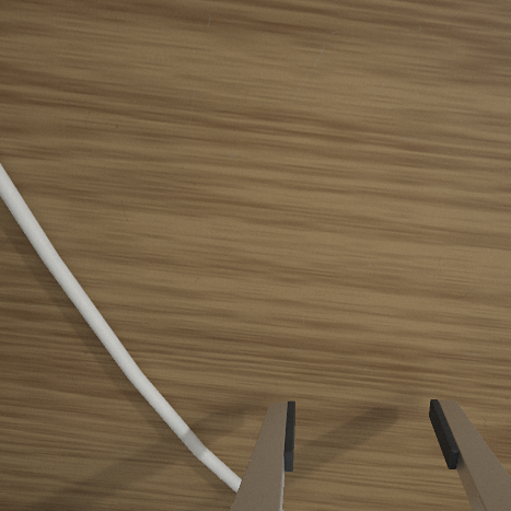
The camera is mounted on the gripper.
In your own frame, how far and which ways do you need to move to touch point 312,263? Answer in centimetres. Answer in JSON. Use signs: + is right and up and forward. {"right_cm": -1.7, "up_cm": 4.8, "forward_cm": 1.2}
